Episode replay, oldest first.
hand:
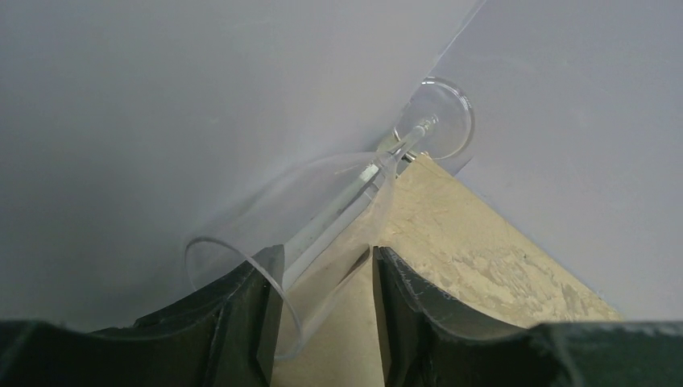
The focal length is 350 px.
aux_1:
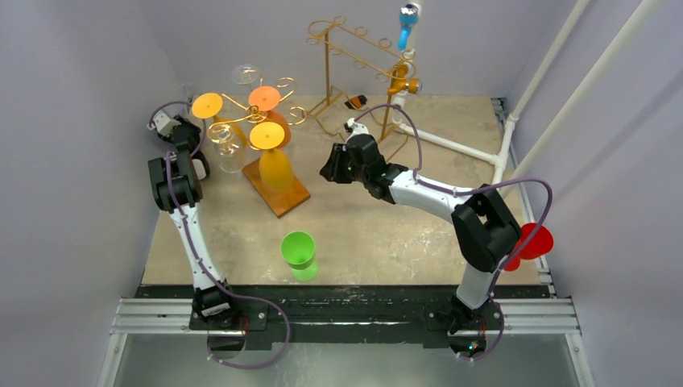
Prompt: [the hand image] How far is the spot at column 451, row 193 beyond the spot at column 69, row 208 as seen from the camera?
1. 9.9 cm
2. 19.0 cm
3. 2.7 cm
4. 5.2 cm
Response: 2. 19.0 cm

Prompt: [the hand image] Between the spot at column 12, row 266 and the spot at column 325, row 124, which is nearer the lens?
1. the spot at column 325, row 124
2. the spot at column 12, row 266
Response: 2. the spot at column 12, row 266

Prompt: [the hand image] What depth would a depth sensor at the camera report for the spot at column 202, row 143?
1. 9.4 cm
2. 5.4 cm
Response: 1. 9.4 cm

